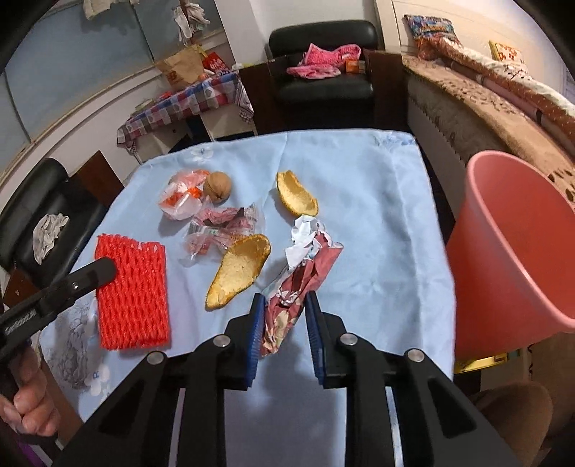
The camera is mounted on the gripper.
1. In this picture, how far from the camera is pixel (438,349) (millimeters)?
It's roughly 103 mm from the lens.
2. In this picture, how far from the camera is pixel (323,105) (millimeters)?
It's roughly 1044 mm from the lens.
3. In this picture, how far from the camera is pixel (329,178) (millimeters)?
It's roughly 233 mm from the lens.
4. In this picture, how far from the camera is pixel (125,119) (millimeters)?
It's roughly 1401 mm from the lens.
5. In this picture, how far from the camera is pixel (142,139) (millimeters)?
It's roughly 1486 mm from the lens.
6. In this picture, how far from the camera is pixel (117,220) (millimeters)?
It's roughly 307 mm from the lens.
